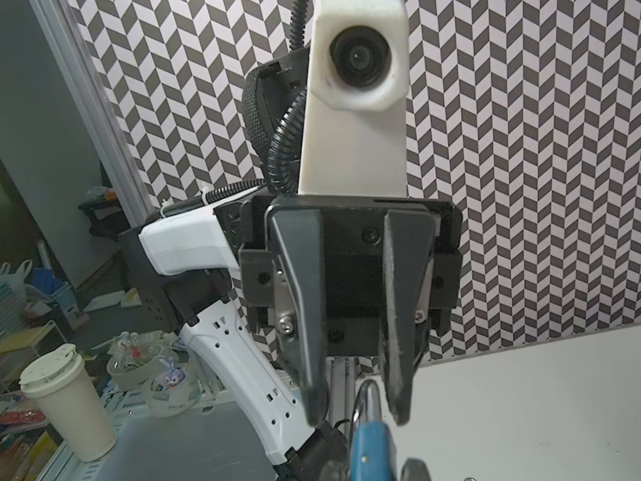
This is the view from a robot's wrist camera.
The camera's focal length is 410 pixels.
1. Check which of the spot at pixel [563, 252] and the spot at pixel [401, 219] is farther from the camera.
The spot at pixel [563, 252].
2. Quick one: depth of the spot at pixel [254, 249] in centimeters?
17.4 centimetres.
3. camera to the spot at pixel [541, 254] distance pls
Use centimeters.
70.5 centimetres.
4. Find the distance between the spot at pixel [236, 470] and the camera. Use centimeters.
64.2 centimetres.
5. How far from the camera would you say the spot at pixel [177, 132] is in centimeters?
66.8 centimetres.
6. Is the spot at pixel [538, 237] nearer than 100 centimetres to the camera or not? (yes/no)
Yes.
